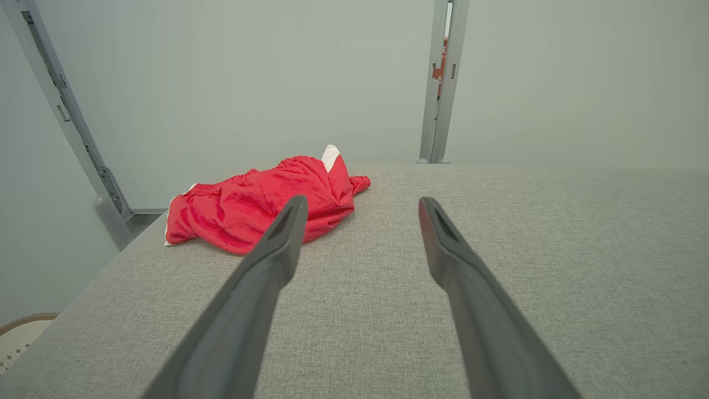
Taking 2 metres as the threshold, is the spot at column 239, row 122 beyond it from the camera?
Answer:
no
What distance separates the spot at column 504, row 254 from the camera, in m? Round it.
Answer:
0.27 metres
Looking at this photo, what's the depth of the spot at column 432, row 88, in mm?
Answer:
710 millimetres
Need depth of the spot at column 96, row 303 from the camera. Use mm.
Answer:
244 millimetres
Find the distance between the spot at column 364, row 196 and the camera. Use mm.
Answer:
371 millimetres
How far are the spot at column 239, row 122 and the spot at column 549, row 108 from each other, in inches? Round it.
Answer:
34 inches
